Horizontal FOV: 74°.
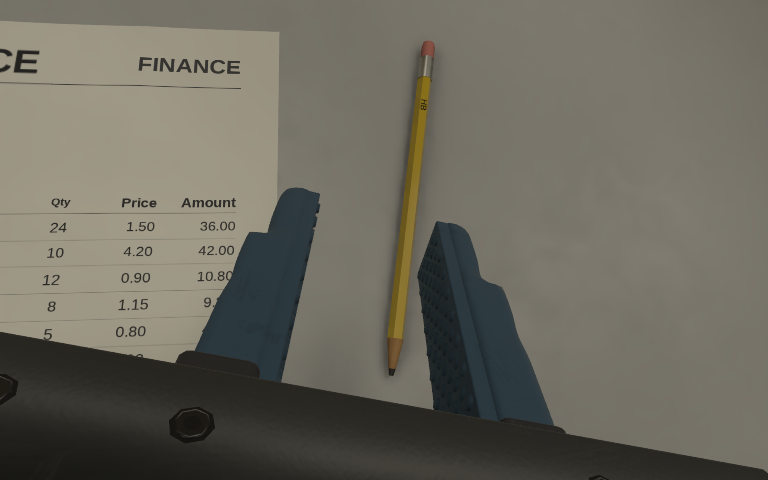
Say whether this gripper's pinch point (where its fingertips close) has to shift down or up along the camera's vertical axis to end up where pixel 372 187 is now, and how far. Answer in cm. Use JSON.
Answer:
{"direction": "up", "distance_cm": 2.4}

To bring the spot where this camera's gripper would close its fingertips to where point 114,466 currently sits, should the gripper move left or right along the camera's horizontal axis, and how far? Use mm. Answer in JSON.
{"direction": "left", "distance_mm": 23}

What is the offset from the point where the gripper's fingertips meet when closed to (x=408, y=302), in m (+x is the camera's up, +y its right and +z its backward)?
(-0.031, 0.015, -0.084)

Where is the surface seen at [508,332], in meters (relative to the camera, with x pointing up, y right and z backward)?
(-0.020, 0.027, -0.110)

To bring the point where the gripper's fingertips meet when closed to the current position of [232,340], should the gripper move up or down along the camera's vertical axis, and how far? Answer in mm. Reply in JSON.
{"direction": "down", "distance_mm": 18}

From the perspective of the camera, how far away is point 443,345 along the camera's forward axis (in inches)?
4.47

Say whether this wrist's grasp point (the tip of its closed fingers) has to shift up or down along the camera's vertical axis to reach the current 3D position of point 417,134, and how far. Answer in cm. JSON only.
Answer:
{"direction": "up", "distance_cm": 5.1}

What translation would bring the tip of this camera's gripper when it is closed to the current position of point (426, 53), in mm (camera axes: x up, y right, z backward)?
(97, 26, -117)

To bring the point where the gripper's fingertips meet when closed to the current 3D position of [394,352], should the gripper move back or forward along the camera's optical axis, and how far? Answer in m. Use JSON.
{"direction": "forward", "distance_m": 0.070}

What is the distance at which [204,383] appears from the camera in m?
0.061

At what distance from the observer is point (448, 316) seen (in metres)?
0.115

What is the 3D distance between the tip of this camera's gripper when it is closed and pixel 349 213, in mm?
95

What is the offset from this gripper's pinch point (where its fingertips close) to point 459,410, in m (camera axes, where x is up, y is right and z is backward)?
(-0.034, 0.018, 0.056)

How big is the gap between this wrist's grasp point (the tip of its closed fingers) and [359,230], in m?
0.092

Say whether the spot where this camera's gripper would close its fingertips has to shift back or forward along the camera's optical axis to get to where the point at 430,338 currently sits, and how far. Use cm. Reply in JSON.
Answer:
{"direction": "back", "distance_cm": 2.6}

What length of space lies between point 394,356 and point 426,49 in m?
0.161

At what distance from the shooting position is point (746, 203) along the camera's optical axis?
0.899 ft

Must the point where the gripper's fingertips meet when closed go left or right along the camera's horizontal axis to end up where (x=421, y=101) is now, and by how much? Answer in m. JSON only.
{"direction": "right", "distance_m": 0.023}
